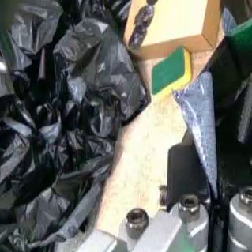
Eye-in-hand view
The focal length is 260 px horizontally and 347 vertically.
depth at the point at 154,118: 67.0 centimetres.
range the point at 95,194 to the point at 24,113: 25.9 centimetres.
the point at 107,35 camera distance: 77.8 centimetres.
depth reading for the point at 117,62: 75.3 centimetres.
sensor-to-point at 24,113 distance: 77.4 centimetres.
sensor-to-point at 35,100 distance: 81.3 centimetres.
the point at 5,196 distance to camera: 73.3 centimetres.
